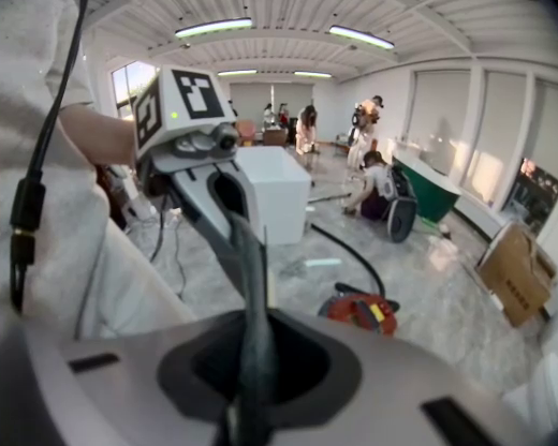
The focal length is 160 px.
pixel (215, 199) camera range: 15cm
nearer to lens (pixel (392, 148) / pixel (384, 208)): Pixel (384, 208)
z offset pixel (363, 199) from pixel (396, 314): 89cm
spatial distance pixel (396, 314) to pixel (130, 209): 325cm
